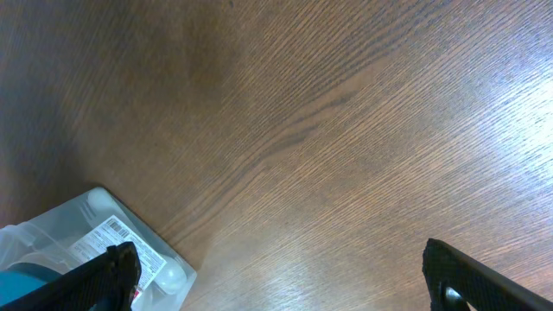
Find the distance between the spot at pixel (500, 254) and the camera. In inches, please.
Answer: 9.5 in
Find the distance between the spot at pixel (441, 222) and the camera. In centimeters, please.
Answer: 24.4 cm
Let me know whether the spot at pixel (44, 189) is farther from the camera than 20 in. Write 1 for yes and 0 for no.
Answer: 0
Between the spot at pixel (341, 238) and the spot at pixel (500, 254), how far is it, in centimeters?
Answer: 13.4 cm
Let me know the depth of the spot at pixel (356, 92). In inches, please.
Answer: 8.7 in
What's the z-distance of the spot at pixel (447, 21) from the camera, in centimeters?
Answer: 18.9 cm
